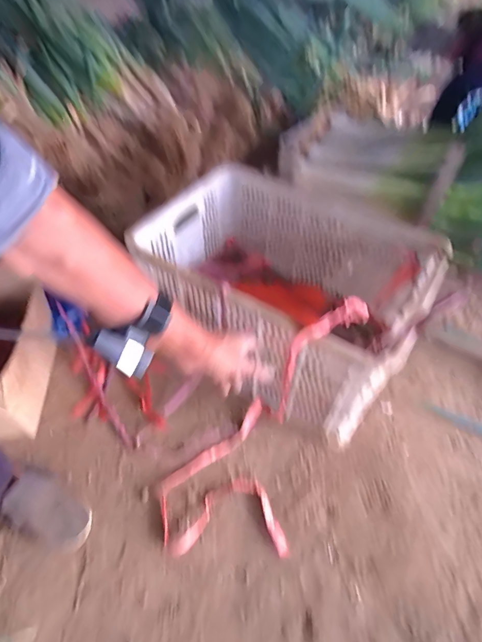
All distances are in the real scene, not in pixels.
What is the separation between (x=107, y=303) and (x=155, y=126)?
1.274m

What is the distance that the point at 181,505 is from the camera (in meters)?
0.682

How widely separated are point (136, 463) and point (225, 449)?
18.3 centimetres

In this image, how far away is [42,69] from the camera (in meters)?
1.430

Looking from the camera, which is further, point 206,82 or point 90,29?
point 206,82

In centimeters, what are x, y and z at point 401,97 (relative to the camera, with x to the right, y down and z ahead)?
(84.2, -116.2, 204.6)

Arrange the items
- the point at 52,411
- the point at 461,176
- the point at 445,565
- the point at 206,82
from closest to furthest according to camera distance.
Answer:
the point at 445,565, the point at 52,411, the point at 461,176, the point at 206,82

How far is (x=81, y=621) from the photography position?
0.553 meters

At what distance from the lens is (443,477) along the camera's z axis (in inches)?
28.85

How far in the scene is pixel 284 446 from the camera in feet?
2.510

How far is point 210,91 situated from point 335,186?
102.0 centimetres

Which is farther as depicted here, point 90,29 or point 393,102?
point 393,102

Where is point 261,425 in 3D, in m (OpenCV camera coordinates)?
(0.044, 0.230, 0.794)

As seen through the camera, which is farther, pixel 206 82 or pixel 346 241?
pixel 206 82

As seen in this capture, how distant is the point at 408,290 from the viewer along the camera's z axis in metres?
0.834

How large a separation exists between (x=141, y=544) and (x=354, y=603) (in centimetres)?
37.4

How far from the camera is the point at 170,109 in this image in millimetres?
1478

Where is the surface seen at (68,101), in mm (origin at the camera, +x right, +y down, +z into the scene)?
(-626, -792, 1404)

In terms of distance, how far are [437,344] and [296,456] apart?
1.642 feet

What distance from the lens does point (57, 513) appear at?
63.1cm

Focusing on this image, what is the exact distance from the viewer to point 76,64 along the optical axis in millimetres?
1406

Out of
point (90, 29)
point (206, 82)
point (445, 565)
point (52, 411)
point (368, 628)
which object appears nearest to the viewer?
point (368, 628)

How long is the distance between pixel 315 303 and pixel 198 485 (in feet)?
1.708
